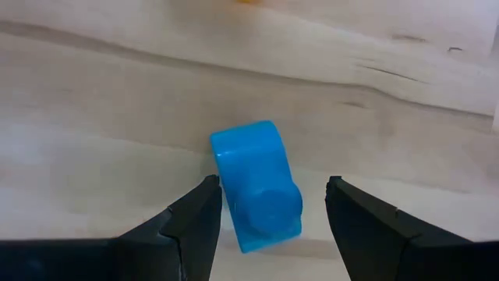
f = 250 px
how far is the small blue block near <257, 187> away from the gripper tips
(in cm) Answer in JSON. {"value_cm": 0.8}
